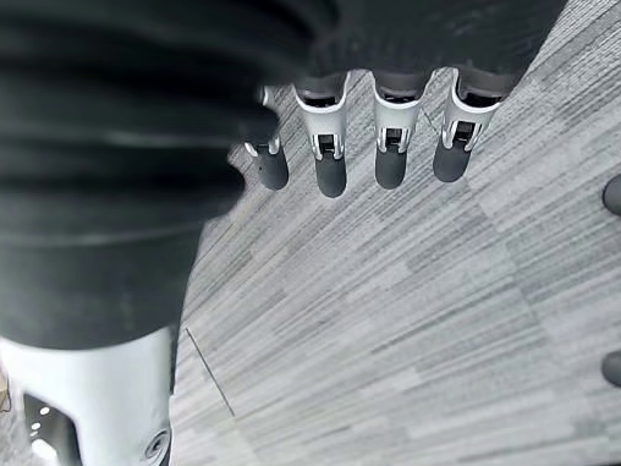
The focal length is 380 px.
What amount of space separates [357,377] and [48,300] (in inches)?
32.79

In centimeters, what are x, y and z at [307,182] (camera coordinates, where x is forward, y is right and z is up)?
(80.1, -0.6, 10.1)

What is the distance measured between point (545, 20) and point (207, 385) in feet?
4.040

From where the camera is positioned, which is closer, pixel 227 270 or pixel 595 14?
pixel 595 14

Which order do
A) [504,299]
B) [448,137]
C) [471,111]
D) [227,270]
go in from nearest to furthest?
[471,111], [448,137], [504,299], [227,270]

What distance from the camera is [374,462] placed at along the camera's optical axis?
827mm

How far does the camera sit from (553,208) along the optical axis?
0.568 m

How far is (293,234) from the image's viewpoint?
0.843m

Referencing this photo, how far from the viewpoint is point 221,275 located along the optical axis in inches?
39.80

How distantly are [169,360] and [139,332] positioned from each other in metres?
0.015

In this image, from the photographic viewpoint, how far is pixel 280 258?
2.889 feet

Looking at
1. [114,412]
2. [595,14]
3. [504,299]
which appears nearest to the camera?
[114,412]

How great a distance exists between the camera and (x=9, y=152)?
43mm

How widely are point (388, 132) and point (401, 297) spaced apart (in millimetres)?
593

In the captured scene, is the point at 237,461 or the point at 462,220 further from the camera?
the point at 237,461

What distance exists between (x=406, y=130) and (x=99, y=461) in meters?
0.156

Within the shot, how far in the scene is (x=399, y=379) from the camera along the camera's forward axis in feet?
2.481

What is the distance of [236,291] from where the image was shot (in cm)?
98.7

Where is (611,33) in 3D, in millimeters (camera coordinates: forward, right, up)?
(494, 373, 245)

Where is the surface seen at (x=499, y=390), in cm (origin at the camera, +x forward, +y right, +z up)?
(65.3, 33.3, -27.8)

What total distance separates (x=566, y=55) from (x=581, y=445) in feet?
1.955

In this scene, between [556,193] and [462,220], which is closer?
[556,193]

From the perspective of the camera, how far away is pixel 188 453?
4.178 feet
